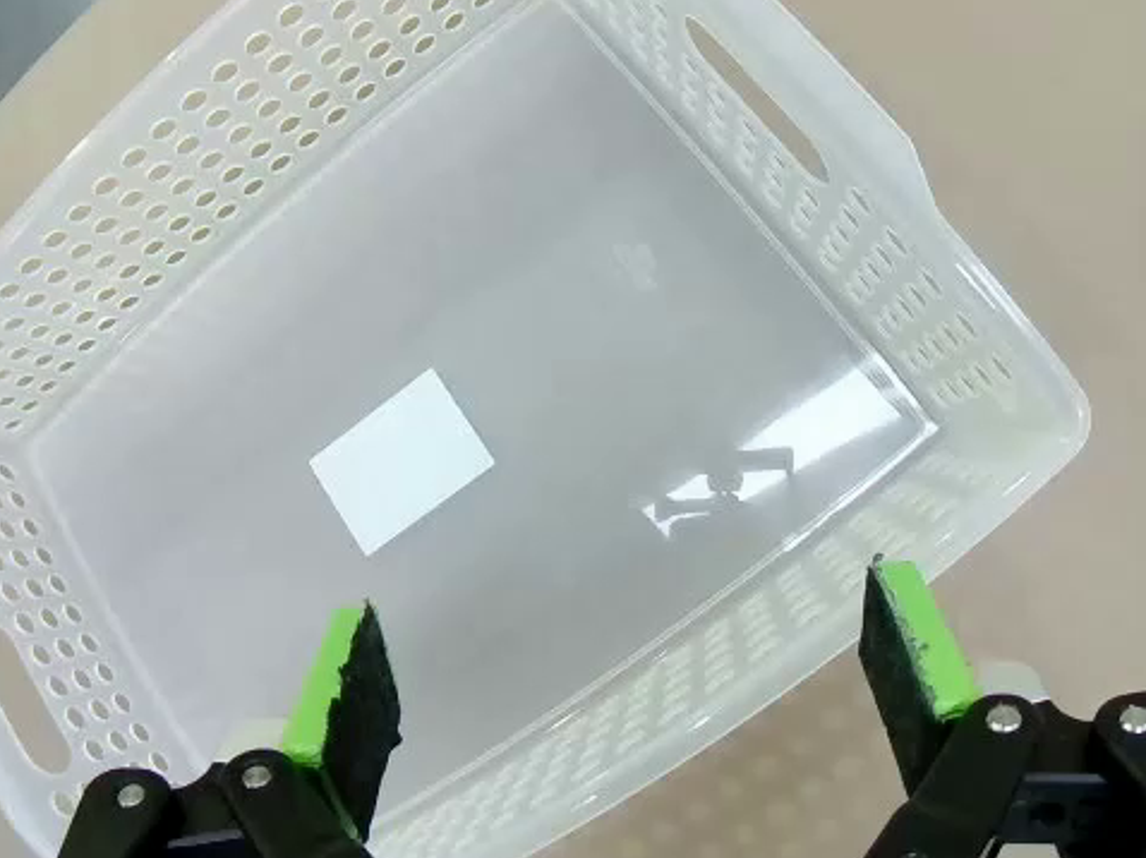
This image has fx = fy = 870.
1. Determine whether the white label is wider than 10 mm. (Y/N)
Y.
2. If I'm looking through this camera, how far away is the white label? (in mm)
253
